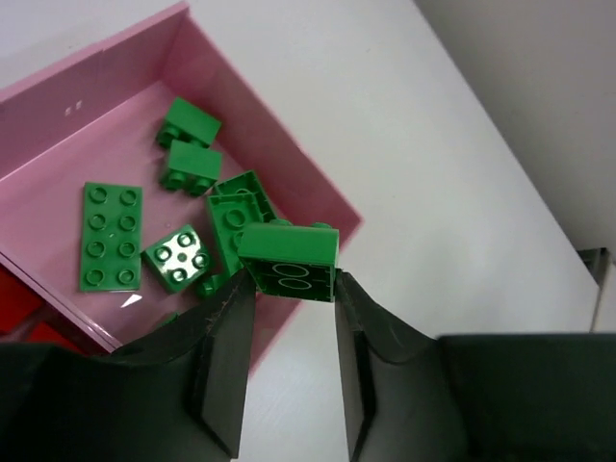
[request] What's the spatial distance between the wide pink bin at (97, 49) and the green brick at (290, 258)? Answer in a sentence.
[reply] The distance is about 14.5 cm.
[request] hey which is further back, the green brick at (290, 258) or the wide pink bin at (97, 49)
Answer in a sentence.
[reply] The wide pink bin is the more distant one.
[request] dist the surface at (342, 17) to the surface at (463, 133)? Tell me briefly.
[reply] About 19.8 cm, straight-line.
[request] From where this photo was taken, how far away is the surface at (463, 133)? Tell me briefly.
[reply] 45.9 cm from the camera.
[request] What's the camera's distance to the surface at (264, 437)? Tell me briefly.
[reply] 25.8 cm or so.
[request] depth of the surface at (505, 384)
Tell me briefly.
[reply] 3.1 cm from the camera.
